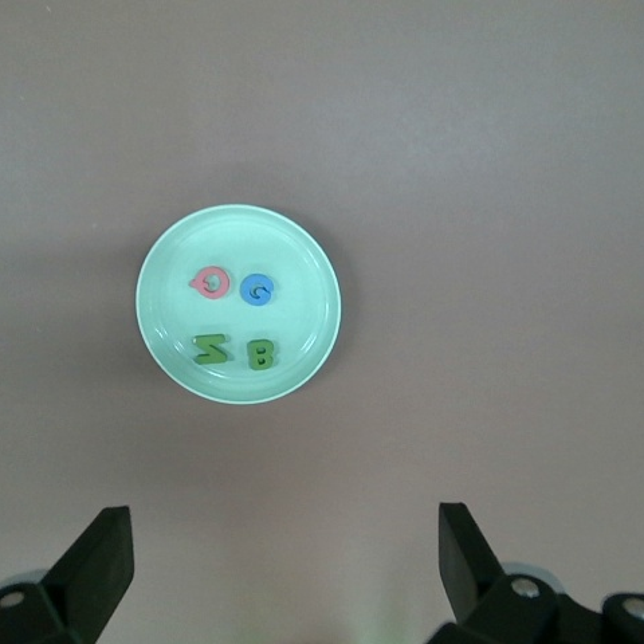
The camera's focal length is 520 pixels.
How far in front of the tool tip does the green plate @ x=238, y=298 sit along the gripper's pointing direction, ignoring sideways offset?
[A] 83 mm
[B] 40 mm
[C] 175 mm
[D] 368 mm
[D] 368 mm
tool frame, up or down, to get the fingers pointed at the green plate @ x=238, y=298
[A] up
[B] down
[A] up
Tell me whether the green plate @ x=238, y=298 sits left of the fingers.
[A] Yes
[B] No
[A] Yes
